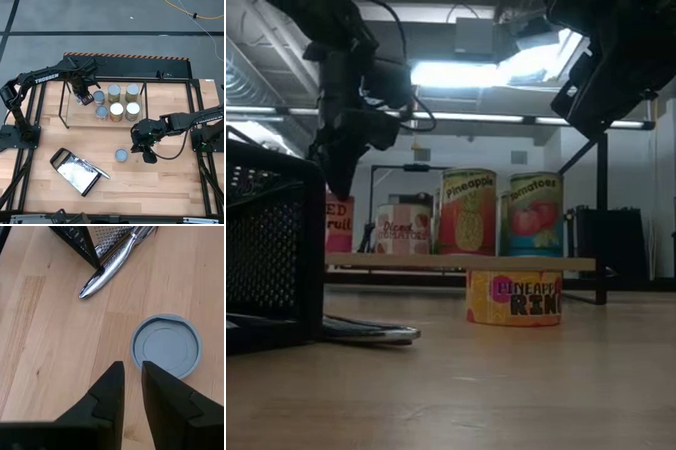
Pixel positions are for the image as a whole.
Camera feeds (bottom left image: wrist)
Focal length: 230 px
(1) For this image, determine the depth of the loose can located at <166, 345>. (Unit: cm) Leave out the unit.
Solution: 22.0
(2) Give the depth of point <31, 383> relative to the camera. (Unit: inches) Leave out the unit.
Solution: 10.7
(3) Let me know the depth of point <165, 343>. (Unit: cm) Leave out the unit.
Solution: 22.1
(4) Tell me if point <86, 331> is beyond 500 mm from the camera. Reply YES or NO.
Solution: NO
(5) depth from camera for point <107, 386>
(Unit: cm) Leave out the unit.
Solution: 7.8
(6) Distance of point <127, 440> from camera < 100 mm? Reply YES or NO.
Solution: NO
